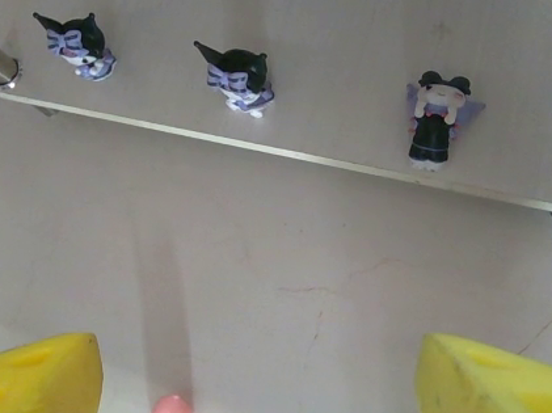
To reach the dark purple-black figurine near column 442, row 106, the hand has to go right.
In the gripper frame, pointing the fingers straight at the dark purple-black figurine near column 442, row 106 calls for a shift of 11.0 cm to the right and 2.9 cm down.
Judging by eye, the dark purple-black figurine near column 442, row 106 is 30.6 cm from the camera.
